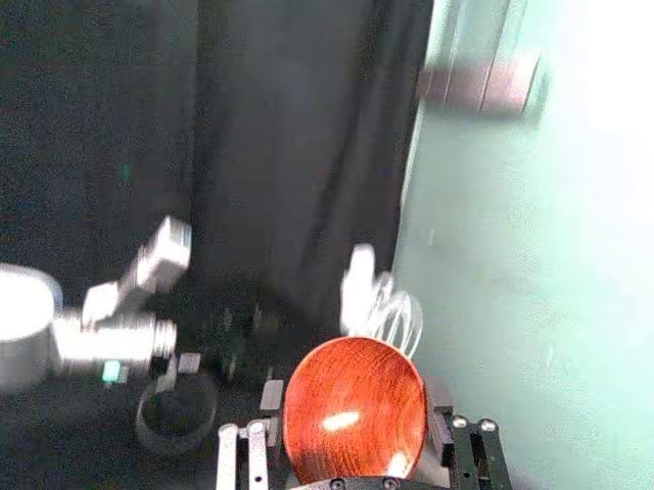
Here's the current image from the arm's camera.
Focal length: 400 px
am i right that point x=452, y=347 is further from camera than point x=578, y=334
Reply YES or NO. YES
am i right that point x=331, y=100 is further from camera than point x=626, y=413
Reply YES or NO. YES
What's the as-the-crow-flies distance from point x=578, y=334 to point x=626, y=413? 14.0 cm
Estimate the camera's range to point x=569, y=319. 72.4 cm
distance point x=452, y=347 and point x=540, y=197 37.7 cm
distance point x=569, y=319 and point x=299, y=89 68.1 cm
